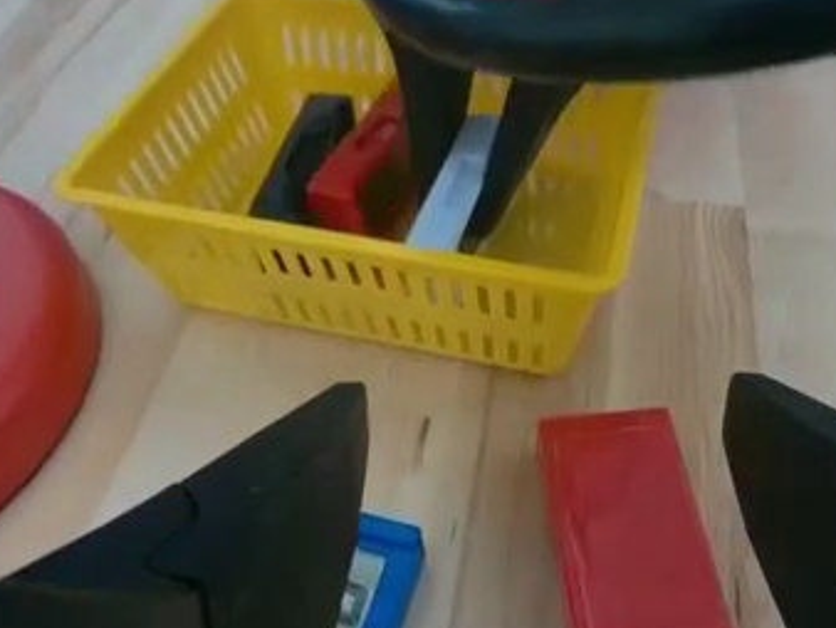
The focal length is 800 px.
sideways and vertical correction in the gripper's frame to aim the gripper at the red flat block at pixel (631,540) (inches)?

right by 0.9, then down by 2.6

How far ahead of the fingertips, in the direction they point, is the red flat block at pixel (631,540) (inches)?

2.2

